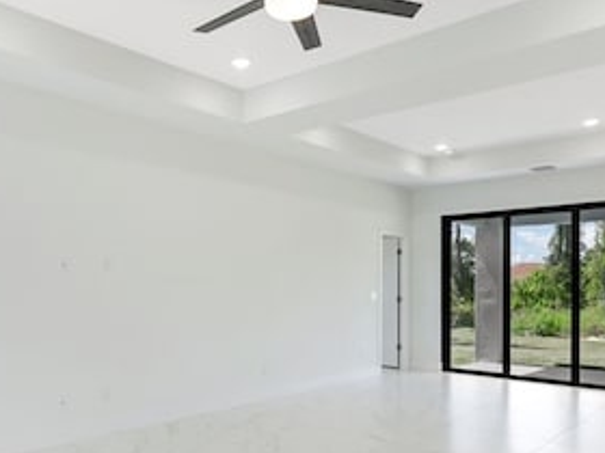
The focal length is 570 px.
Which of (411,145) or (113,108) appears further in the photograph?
(411,145)

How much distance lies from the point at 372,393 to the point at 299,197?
2.49m

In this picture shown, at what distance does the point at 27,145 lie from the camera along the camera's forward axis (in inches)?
168

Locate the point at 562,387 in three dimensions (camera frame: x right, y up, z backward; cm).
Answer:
(319, -205, -731)

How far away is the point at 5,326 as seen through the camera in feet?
13.2

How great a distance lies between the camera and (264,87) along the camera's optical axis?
5.20 m

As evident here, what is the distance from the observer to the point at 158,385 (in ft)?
16.8

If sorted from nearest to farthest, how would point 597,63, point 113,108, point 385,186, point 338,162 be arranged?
1. point 597,63
2. point 113,108
3. point 338,162
4. point 385,186

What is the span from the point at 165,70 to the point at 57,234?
157cm

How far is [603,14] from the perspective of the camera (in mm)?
3566

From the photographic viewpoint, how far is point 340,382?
24.0 ft

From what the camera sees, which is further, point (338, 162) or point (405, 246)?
point (405, 246)

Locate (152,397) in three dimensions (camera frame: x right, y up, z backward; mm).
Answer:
(-1405, -1598, -5035)

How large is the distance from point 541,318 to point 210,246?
4712 mm

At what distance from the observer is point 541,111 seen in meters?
5.96

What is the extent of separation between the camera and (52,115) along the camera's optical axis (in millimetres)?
4453

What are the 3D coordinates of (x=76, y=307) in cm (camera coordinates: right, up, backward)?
(-188, -68, -452)

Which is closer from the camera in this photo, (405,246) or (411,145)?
(411,145)

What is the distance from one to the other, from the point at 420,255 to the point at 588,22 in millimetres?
5514

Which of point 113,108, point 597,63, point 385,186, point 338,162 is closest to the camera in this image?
point 597,63

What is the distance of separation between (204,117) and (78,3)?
5.35 feet

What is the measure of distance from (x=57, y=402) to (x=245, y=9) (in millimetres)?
3254

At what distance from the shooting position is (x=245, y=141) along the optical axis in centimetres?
602
